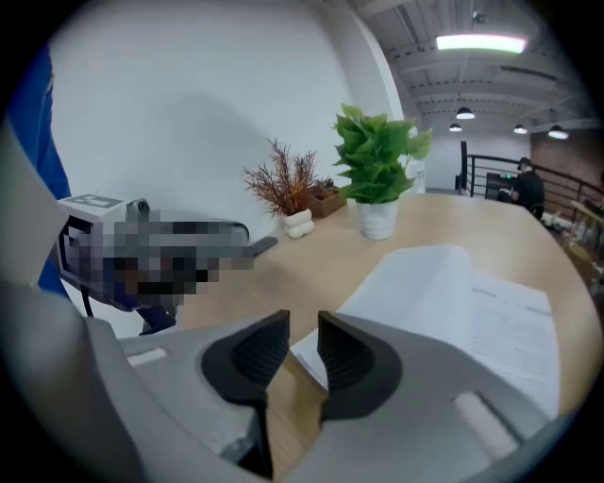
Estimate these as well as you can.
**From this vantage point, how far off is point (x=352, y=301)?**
20.5cm

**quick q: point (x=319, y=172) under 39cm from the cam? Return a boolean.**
false

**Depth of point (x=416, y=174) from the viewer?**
137.6cm

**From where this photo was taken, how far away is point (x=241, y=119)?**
42.4cm

